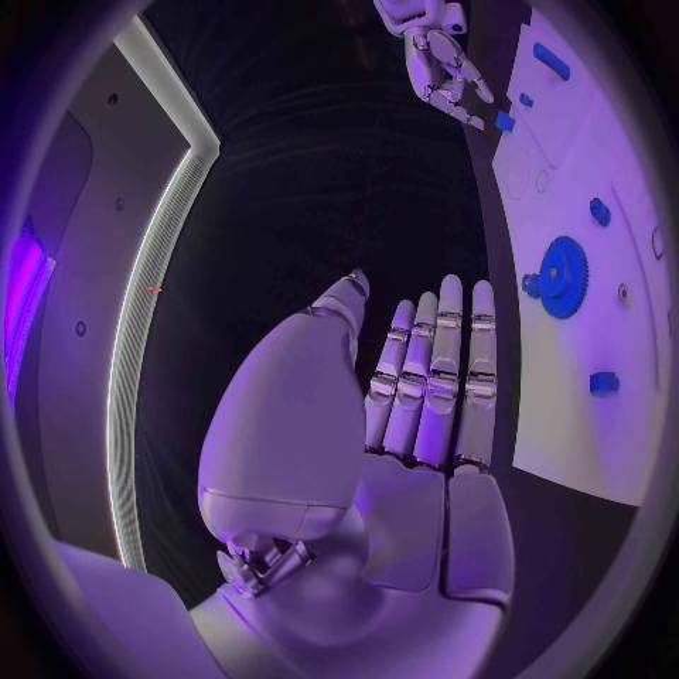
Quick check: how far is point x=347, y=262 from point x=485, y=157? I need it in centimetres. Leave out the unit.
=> 46.3
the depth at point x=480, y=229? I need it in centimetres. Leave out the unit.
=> 53.1
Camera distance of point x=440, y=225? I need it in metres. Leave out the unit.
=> 0.568
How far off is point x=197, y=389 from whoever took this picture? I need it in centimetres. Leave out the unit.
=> 68.1
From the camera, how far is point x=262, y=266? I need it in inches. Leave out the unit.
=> 27.7
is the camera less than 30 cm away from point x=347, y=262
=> No.
